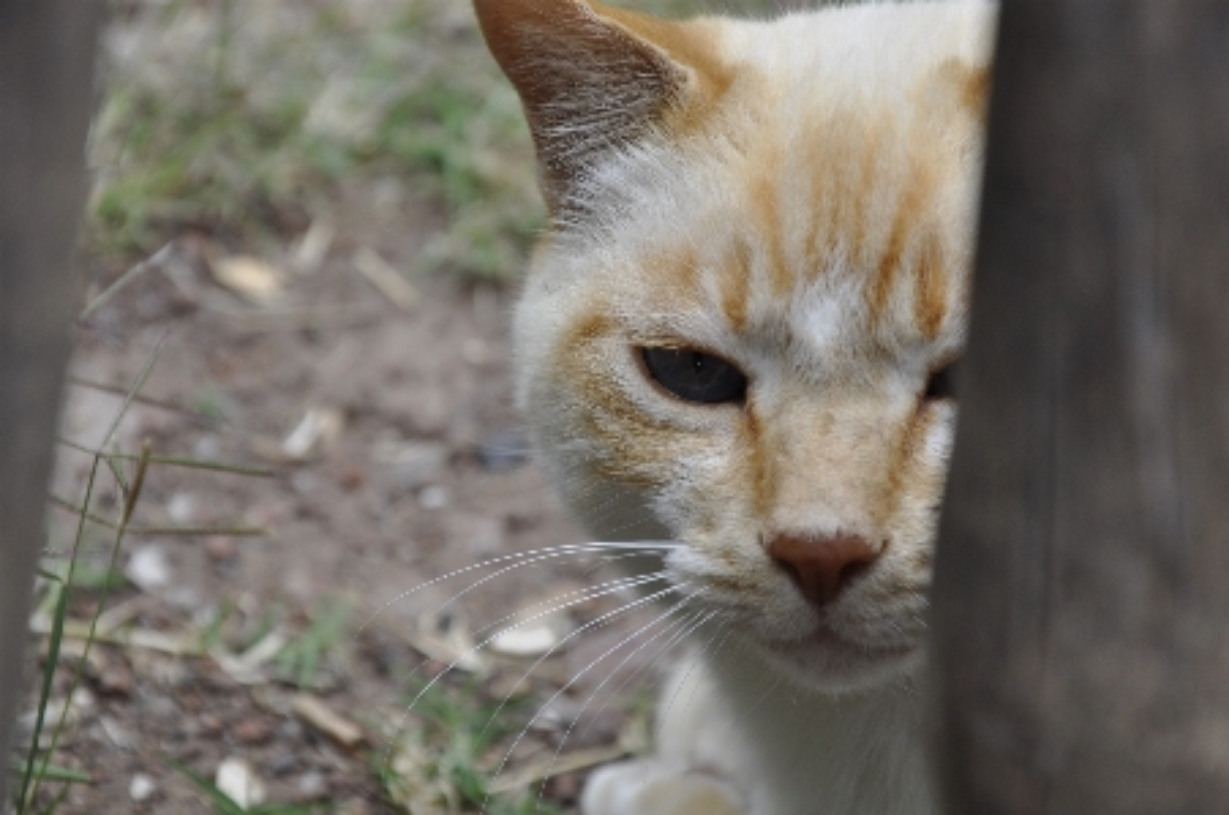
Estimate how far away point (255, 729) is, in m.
2.953
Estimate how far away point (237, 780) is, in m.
2.801
